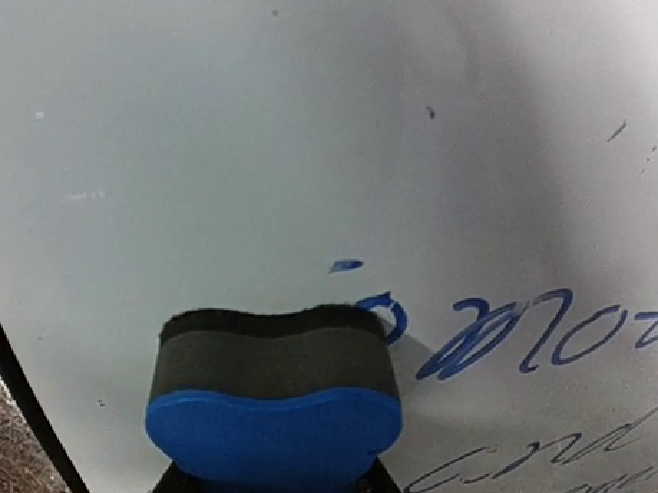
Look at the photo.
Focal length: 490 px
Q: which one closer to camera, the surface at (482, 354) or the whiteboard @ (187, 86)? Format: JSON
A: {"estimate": "whiteboard @ (187, 86)"}
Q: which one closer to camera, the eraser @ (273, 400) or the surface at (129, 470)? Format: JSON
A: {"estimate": "eraser @ (273, 400)"}
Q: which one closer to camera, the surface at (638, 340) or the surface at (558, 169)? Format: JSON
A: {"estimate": "surface at (558, 169)"}
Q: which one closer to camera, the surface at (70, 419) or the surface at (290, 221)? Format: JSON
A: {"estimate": "surface at (290, 221)"}
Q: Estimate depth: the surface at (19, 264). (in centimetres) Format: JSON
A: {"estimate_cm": 7}
